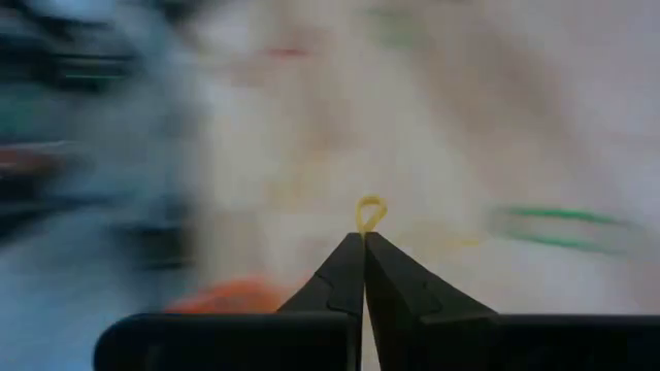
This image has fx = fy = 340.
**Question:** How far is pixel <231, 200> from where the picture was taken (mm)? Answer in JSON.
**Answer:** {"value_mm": 410}

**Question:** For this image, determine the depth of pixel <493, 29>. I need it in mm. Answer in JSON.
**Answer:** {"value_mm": 296}

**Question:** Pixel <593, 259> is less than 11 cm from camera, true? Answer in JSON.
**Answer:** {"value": false}

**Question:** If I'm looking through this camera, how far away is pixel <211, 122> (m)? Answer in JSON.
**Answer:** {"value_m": 0.480}

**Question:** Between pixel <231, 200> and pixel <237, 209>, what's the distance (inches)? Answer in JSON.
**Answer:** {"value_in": 0.7}

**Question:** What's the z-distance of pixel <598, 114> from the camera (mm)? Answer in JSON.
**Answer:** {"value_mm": 236}

